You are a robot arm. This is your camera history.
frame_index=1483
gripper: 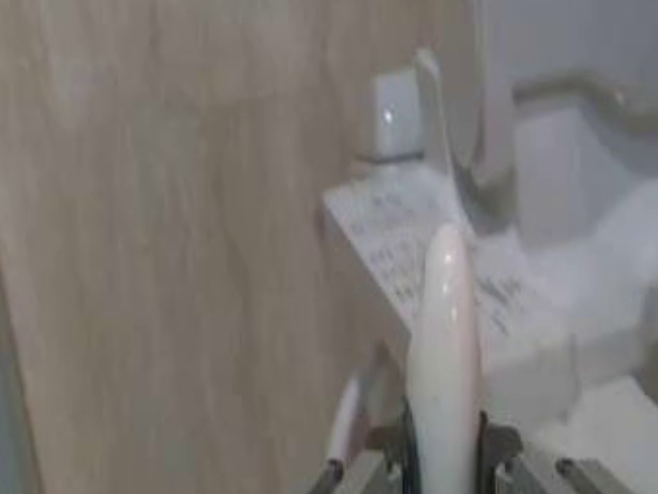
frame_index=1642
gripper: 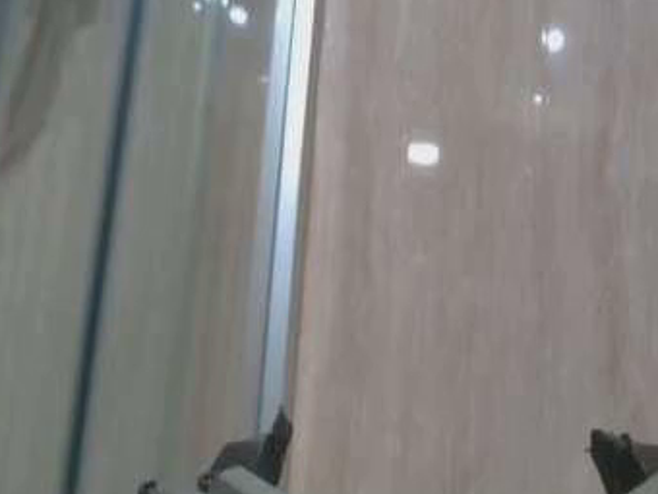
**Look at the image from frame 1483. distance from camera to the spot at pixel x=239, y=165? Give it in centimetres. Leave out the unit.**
66.9

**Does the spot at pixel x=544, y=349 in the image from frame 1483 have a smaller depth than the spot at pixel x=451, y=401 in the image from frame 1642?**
yep

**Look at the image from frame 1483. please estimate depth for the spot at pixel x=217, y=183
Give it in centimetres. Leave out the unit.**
66.6

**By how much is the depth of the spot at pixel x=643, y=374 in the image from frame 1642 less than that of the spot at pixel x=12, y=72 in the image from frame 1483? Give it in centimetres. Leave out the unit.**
12.7

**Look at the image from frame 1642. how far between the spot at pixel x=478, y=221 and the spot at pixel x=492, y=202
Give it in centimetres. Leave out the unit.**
1.9

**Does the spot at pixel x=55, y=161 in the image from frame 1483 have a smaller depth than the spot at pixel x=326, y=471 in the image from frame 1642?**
nope

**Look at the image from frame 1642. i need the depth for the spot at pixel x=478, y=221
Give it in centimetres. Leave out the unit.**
56.0

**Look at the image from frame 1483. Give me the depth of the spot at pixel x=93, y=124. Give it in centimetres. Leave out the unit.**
64.8

